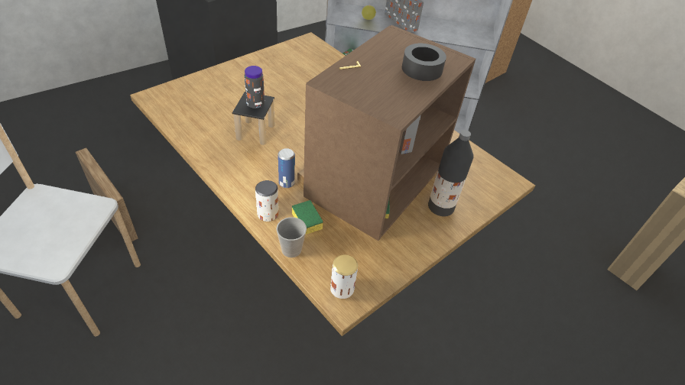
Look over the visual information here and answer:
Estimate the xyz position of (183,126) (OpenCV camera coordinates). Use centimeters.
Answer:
(-58.4, -24.2, 177.6)

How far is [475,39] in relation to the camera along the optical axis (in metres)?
2.465

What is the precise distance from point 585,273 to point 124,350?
2317mm

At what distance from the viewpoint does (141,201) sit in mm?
2712

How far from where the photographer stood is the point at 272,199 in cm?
142.9

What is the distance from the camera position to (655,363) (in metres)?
2.260

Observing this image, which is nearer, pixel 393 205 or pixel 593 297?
pixel 393 205

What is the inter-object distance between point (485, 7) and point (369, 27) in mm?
615

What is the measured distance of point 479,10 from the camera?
8.274ft

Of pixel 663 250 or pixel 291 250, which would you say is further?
pixel 663 250

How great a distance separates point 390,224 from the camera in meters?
1.506

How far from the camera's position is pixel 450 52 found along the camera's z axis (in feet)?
4.705

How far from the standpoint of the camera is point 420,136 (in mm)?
1485

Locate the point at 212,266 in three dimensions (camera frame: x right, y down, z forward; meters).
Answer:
(-0.654, 0.376, 2.449)

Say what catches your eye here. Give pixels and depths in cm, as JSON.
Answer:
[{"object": "cup", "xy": [291, 232], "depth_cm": 142.2}, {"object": "can", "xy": [343, 276], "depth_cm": 124.4}, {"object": "sponge", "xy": [308, 216], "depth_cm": 147.6}]

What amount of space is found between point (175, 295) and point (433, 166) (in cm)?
140.6

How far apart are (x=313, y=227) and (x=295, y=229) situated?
6.8cm

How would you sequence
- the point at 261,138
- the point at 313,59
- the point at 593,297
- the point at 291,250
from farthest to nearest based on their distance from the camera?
the point at 593,297, the point at 313,59, the point at 261,138, the point at 291,250
